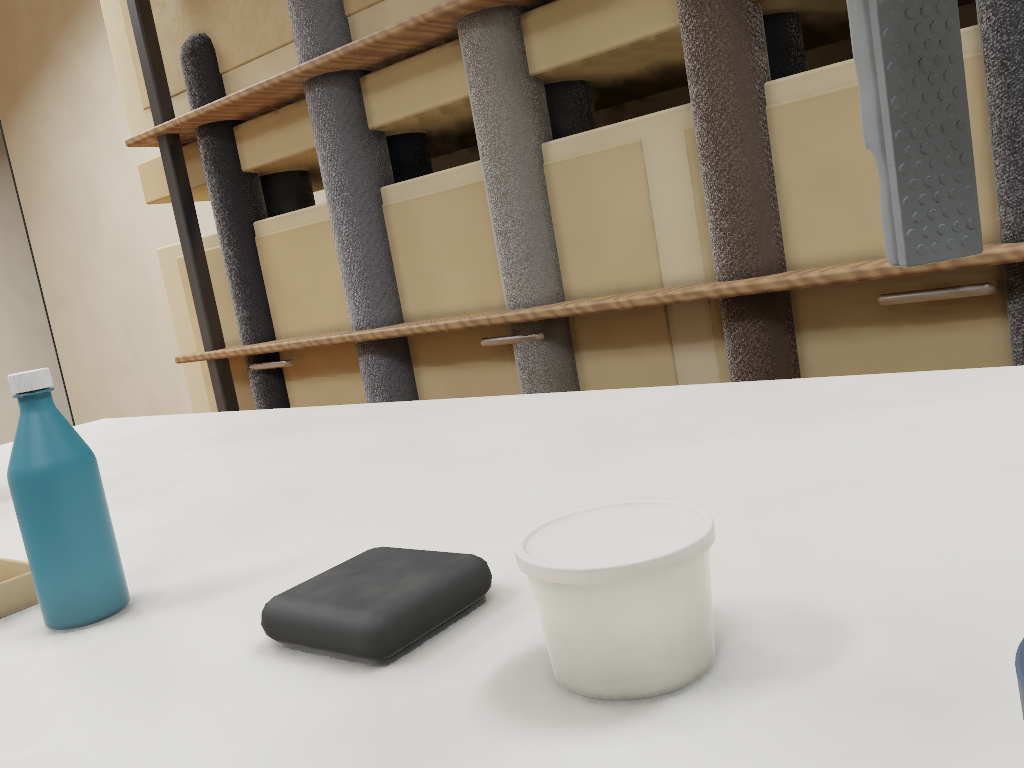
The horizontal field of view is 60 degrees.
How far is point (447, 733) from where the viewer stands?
1.562 ft

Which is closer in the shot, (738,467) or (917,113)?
(917,113)

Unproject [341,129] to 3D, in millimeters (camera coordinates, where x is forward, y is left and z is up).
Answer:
(2663, 510, 761)

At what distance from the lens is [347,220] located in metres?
2.71

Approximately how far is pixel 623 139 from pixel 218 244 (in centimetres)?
171.8

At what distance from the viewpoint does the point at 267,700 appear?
554mm

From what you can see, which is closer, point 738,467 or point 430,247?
point 738,467

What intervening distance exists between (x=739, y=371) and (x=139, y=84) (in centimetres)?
253.9

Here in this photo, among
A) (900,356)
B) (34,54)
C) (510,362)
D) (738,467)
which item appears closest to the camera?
(738,467)

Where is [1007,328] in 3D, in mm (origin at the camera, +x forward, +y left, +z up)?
(1775, -988, 111)

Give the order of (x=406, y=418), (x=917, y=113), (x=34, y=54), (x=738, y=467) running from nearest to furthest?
(x=917, y=113) < (x=738, y=467) < (x=406, y=418) < (x=34, y=54)

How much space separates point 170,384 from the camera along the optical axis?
5290 mm

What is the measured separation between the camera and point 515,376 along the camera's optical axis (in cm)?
255.1

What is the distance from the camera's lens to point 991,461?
30.33 inches

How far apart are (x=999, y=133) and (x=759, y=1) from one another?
588 millimetres

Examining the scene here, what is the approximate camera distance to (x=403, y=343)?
276.7 centimetres

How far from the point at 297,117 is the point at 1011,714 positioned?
9.230ft

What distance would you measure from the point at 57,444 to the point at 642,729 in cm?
54.9

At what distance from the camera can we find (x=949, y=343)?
6.054ft

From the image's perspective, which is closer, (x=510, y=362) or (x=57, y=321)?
(x=510, y=362)

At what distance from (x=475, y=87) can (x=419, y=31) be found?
0.22 meters

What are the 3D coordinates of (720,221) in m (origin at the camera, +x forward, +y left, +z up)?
(2.025, -0.474, 0.370)

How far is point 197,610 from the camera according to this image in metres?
0.75
